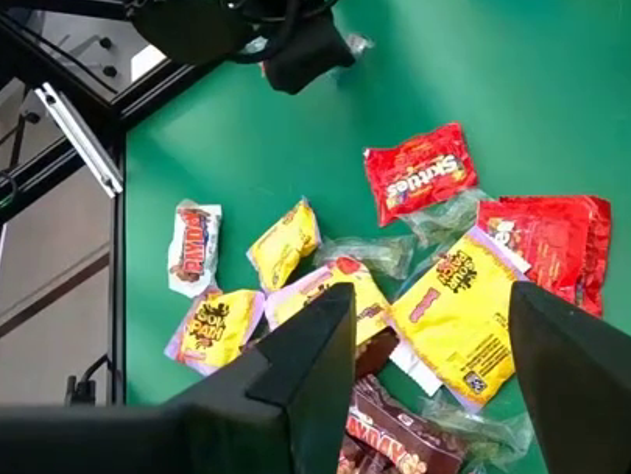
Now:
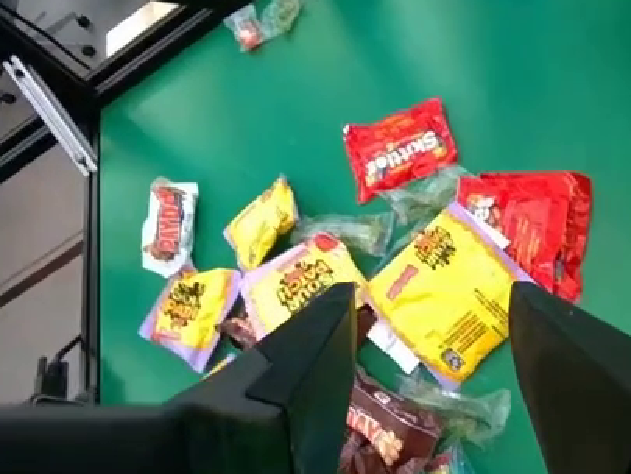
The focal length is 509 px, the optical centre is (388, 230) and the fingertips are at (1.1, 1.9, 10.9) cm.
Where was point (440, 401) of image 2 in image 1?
[463, 424]
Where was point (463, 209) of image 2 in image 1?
[483, 233]
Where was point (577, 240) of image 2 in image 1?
[597, 264]
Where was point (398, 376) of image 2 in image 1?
[420, 398]
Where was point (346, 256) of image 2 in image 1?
[368, 279]
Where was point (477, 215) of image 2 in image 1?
[497, 239]
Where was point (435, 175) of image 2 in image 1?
[455, 198]
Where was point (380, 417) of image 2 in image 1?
[404, 439]
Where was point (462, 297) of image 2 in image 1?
[484, 320]
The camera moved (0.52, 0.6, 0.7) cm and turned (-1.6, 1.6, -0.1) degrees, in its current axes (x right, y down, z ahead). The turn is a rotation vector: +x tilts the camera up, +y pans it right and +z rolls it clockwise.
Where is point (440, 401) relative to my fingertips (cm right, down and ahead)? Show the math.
In image 1: (463, 424)
Lens distortion: small
With the camera's turn undone = (463, 424) rotated by (1.6, -1.6, 0.1) degrees = (448, 407)
Parallax in x = 448 - 440 = 8 px, too small to triangulate
Estimated depth ≈ 28.2 cm
Right of the camera = (x - centre x) * depth / focal length = (440 - 388) * 28.2 / 509 = 2.9 cm
Down from the camera = (y - centre y) * depth / focal length = (401 - 230) * 28.2 / 509 = 9.5 cm
Offset = (right, down, depth) - fingertips = (2.9, 9.5, 28.2) - (1.1, 1.9, 10.9) = (1.8, 7.6, 17.3) cm
Would closing now pinch that exact spot? no
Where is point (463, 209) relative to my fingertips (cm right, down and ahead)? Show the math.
In image 1: (483, 233)
Lens distortion: small
With the camera's turn undone = (483, 233) rotated by (1.6, -1.6, 0.1) degrees = (468, 219)
Parallax in y = 219 - 209 = 10 px
Pixels from centre = 219 - 230 = -11 px
Depth = (focal length * move down - pixels from centre * move ahead) / parallax = (509 * 0.6 - (-11) * 0.7) / 10 = (305.4 - (-7.7)) / 10 = 313.1 / 10 = 31.3 cm
Right of the camera = (x - centre x) * depth / focal length = (463 - 388) * 31.3 / 509 = 4.6 cm
Down from the camera = (y - centre y) * depth / focal length = (209 - 230) * 31.3 / 509 = -1.3 cm
Offset = (right, down, depth) - fingertips = (4.6, -1.3, 31.3) - (1.1, 1.9, 10.9) = (3.5, -3.2, 20.4) cm
Would closing now pinch that exact spot? no
